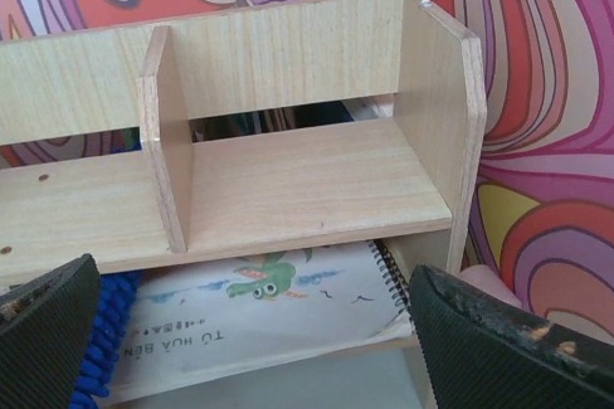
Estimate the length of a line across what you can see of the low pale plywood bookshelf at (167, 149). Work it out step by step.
True span ≈ 18.3 cm
Edge pixels: (159, 21), (175, 263)
Apparent span = sqrt((175 - 159)^2 + (263 - 21)^2) = 243 px
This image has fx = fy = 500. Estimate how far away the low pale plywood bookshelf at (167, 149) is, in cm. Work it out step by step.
Distance = focal length * true span / apparent span = 500 * 18.3 / 243 = 37.7 cm
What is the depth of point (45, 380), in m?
0.113
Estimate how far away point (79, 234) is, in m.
0.366
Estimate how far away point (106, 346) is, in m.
0.359
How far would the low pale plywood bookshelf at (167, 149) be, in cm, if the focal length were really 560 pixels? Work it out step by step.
Distance = focal length * true span / apparent span = 560 * 18.3 / 243 = 42.2 cm
